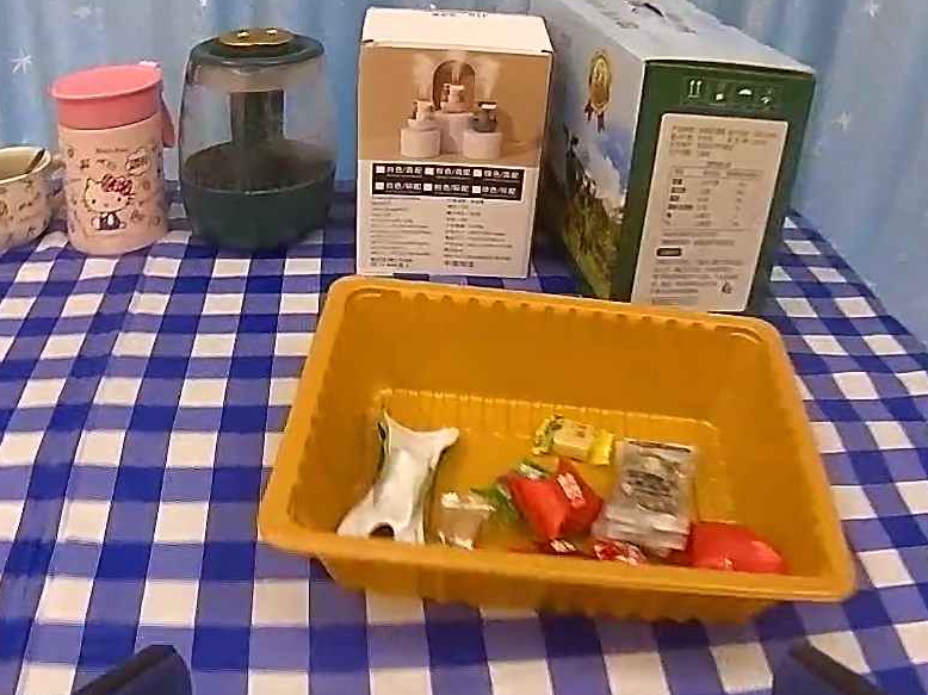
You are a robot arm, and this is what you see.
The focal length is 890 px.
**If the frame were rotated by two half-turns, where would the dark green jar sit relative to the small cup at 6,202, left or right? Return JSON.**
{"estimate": "right"}

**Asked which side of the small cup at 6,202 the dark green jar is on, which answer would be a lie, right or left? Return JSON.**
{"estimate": "left"}

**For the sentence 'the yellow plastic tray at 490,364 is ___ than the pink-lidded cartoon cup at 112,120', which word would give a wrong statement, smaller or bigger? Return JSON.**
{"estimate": "smaller"}

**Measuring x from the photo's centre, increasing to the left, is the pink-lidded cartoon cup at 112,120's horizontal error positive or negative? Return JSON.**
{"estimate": "positive"}

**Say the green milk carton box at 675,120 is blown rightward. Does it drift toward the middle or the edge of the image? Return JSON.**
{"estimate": "the edge"}

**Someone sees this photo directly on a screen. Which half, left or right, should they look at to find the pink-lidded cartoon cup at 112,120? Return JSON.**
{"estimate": "left"}

